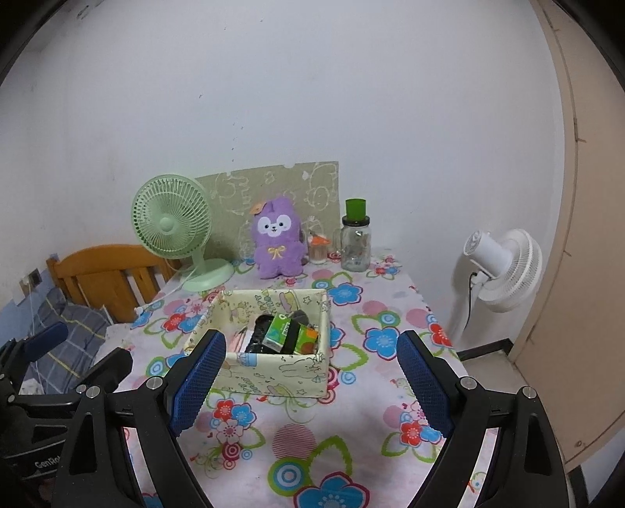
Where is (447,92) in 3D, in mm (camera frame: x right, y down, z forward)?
(436, -558, 516)

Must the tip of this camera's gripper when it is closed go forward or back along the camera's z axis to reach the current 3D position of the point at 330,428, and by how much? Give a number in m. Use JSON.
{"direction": "forward", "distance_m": 0.144}

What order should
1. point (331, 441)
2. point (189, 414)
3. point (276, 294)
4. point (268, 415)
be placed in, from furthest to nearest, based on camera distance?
point (276, 294) > point (268, 415) > point (331, 441) > point (189, 414)

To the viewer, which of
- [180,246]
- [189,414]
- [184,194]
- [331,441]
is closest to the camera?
[189,414]

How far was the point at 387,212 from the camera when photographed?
711mm

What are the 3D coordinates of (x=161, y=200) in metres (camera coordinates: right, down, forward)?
(-0.339, -0.154, 0.458)

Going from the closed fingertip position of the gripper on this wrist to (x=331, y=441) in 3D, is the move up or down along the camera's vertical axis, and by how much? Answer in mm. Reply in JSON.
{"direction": "down", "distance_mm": 191}

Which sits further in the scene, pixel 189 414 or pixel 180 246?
pixel 180 246

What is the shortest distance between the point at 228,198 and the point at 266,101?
31.5 cm

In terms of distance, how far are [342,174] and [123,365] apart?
0.680 meters

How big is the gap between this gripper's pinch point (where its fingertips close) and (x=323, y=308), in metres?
0.230

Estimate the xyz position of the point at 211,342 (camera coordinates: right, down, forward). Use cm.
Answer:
(-4.5, 3.4, 9.9)

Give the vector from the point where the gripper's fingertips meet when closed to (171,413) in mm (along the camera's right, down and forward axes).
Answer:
(-47, 12, -70)

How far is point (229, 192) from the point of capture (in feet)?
2.224

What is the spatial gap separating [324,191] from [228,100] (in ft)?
1.324

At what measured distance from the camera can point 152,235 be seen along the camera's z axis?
19.18 inches

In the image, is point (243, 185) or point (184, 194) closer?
point (184, 194)

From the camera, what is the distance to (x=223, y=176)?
65.4 centimetres

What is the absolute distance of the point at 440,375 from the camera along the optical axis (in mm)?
75

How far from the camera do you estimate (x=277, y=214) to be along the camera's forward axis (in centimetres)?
65.2

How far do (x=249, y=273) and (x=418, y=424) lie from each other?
577mm

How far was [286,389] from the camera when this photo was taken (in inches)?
11.93

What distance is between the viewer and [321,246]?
26.59 inches

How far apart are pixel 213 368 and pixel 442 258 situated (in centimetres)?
87.0

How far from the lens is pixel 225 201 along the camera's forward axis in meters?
0.690

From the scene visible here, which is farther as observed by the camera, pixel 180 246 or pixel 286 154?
pixel 286 154

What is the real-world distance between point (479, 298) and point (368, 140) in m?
0.620
